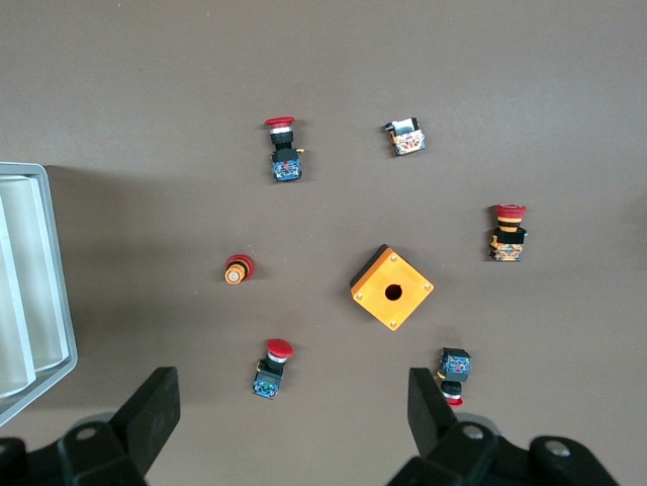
What distance separates the spot at pixel [313, 66] from the camera?
A: 496 mm
B: 700 mm
C: 351 mm
D: 989 mm
=> A
Could you estimate how far the spot at pixel [374, 208] is from the camera?
A: 134 mm
B: 532 mm
C: 67 mm
D: 267 mm
=> B
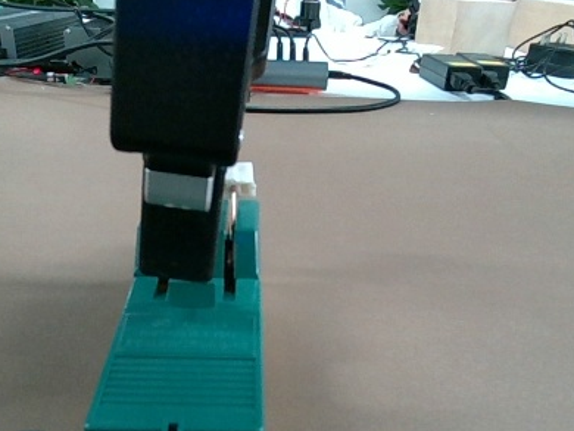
What distance separates the spot at pixel [187, 427] from the camera?
A: 92 mm
B: 131 mm
C: 45 mm
D: 64 mm
=> B
Could you estimate how far the spot at pixel [548, 83] is from the camera?
A: 1703 mm
B: 3552 mm
C: 816 mm
=> C
